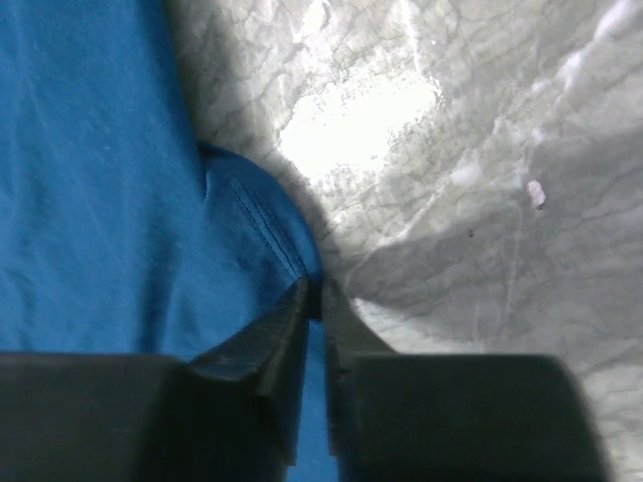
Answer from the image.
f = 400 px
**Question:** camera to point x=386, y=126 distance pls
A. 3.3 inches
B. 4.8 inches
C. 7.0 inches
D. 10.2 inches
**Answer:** B

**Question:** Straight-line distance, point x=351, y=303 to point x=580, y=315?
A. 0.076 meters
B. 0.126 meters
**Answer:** A

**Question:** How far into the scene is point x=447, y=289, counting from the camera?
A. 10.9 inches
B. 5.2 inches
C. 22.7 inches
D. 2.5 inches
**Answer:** B

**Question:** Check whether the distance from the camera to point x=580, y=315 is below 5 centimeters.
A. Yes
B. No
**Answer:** B

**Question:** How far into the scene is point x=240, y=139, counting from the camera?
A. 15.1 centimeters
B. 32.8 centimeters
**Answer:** A

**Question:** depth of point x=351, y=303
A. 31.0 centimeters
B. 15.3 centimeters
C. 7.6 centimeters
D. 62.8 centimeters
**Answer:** B

